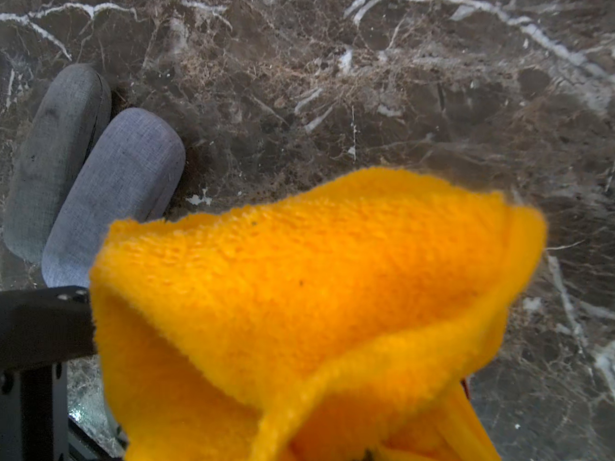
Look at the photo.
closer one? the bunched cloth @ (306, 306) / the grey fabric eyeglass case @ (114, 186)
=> The bunched cloth.
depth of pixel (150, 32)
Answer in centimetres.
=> Approximately 28.4 cm.
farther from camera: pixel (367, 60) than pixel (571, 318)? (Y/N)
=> Y.
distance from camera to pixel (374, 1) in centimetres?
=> Approximately 21.5 cm.
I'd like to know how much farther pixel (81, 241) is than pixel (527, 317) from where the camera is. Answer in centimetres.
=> Approximately 7.6 cm.
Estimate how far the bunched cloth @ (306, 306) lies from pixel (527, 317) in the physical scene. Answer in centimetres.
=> Approximately 16.5 cm.
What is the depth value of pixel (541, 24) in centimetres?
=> Approximately 17.9 cm.
